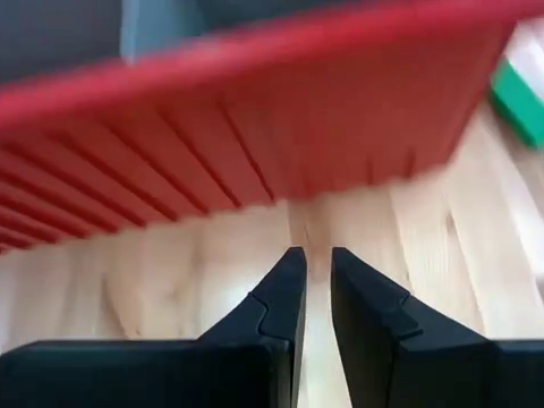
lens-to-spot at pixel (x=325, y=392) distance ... 0.28 meters
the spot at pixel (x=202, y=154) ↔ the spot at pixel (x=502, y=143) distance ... 0.27 meters
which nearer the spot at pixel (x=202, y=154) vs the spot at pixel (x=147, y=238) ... the spot at pixel (x=202, y=154)
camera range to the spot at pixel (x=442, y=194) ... 0.31 meters
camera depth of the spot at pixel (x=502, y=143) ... 0.32 meters
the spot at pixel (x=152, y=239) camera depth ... 0.36 meters
